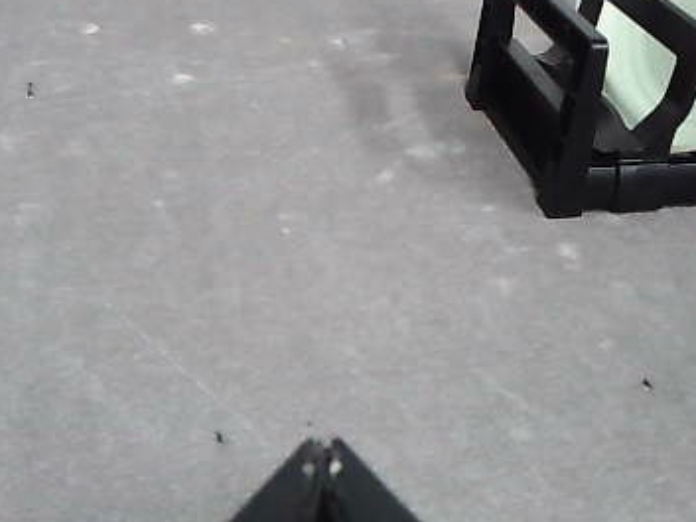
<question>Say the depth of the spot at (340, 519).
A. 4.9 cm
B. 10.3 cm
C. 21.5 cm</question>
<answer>B. 10.3 cm</answer>
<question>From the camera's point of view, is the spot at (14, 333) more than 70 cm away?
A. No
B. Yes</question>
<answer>A. No</answer>
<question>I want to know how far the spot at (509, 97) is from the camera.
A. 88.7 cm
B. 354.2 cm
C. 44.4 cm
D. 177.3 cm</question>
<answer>C. 44.4 cm</answer>
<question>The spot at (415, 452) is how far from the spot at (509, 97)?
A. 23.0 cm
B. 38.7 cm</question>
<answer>A. 23.0 cm</answer>
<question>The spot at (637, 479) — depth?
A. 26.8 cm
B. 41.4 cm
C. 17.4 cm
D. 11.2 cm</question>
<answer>A. 26.8 cm</answer>
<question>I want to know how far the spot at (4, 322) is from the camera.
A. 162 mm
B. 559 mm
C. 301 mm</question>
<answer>C. 301 mm</answer>
